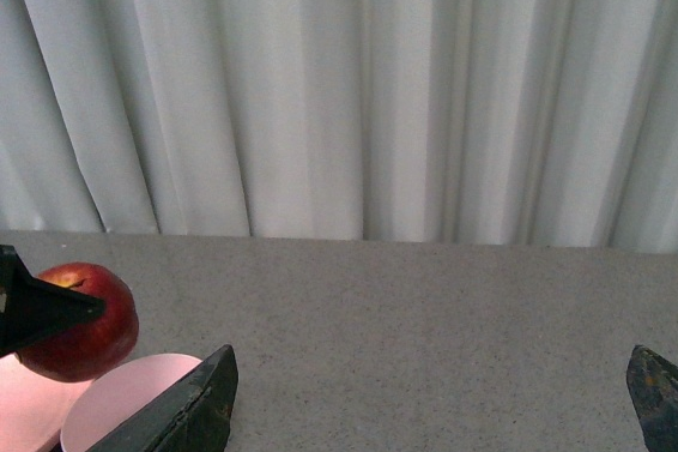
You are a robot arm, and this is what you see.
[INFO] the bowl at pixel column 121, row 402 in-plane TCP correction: left by 241 mm, down by 256 mm
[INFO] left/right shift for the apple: left by 183 mm
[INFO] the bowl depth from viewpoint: 418 mm
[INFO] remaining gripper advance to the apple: 141 mm
